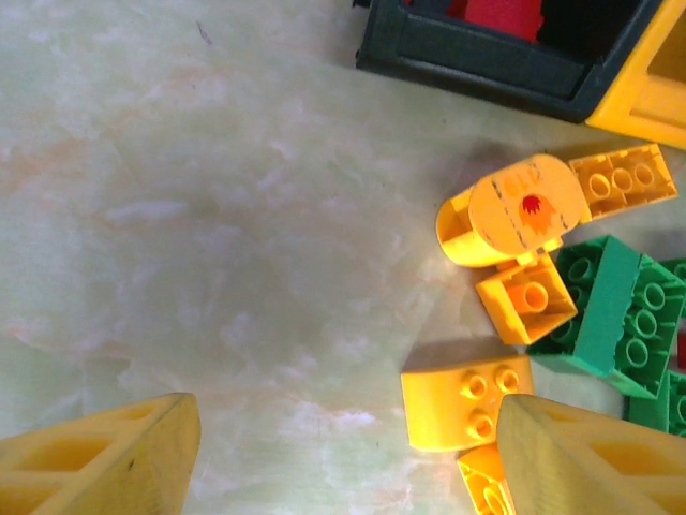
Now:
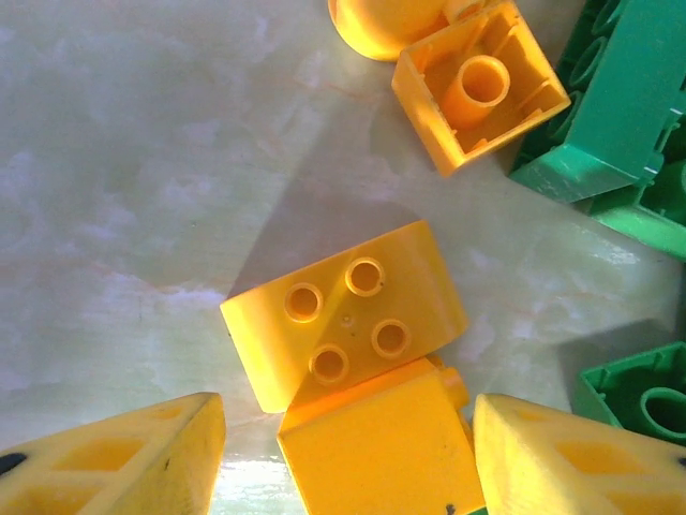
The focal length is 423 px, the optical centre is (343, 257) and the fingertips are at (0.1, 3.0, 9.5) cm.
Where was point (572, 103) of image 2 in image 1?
[578, 314]
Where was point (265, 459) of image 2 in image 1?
out of view
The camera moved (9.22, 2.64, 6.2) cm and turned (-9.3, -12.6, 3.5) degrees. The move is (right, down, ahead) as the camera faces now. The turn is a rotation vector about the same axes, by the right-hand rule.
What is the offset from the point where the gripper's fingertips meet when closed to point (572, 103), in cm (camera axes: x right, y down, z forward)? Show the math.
In image 1: (578, 314)
Lens distortion: small
With the camera's turn undone = (578, 314) rotated by (9.3, 12.6, -3.5) degrees = (719, 229)
Shift in x = 719 − 572 = 147 px
Pixels from centre = 719 − 343 = 376 px
Depth = (focal length × move right − pixels from centre × move ahead) ÷ shift = (423 × 9.22 − 376 × 6.2) ÷ 147 = (3900.06 − 2331.2) ÷ 147 = 1568.86 ÷ 147 = 10.7 cm
Right of the camera = (x − centre x) × depth ÷ focal length = (572 − 343) × 10.7 ÷ 423 = 5.8 cm
Down from the camera = (y − centre y) × depth ÷ focal length = (103 − 257) × 10.7 ÷ 423 = -3.9 cm
Offset = (right, down, depth) − fingertips = (5.8, -3.9, 10.7) − (0.1, 3.0, 9.5) = (5.7, -6.9, 1.2) cm
Between the fingers? no
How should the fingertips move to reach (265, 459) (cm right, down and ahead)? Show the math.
In image 1: out of view, so can't triangulate
Depth ≈ 12.1 cm
Right of the camera = (x − centre x) × depth ÷ focal length = (265 − 343) × 12.1 ÷ 423 = -2.2 cm
Down from the camera = (y − centre y) × depth ÷ focal length = (459 − 257) × 12.1 ÷ 423 = 5.8 cm
Offset = (right, down, depth) − fingertips = (-2.2, 5.8, 12.1) − (0.1, 3.0, 9.5) = (-2.3, 2.8, 2.6) cm
Between the fingers? no
